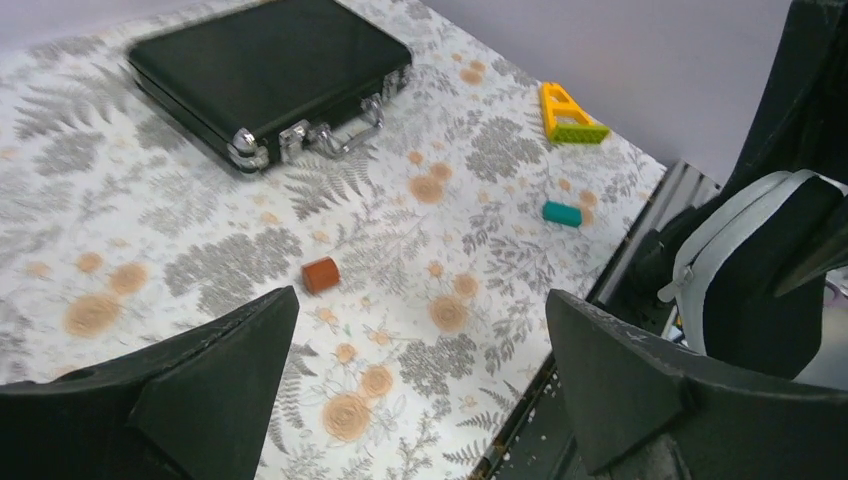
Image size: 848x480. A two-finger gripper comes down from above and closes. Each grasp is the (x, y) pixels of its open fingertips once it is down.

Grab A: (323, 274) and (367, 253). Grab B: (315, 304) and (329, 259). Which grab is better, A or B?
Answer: B

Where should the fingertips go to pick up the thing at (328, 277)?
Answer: [[297, 294], [343, 270]]

